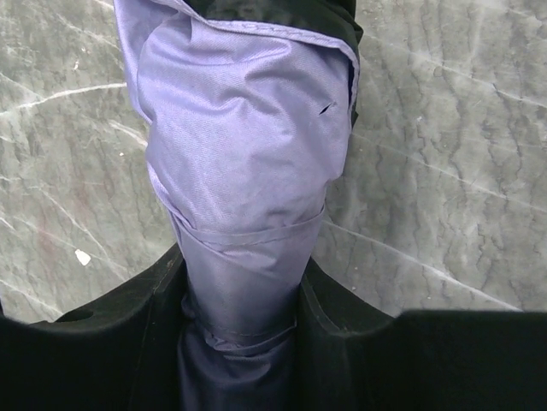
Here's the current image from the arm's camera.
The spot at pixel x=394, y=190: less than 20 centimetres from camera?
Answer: Yes.
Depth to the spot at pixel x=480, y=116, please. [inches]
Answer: 5.6
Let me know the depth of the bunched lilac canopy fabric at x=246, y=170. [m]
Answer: 0.084
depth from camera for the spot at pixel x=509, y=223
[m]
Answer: 0.151
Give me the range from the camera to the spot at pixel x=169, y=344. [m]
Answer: 0.093
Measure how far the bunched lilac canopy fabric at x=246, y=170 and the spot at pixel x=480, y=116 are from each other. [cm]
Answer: 10.4
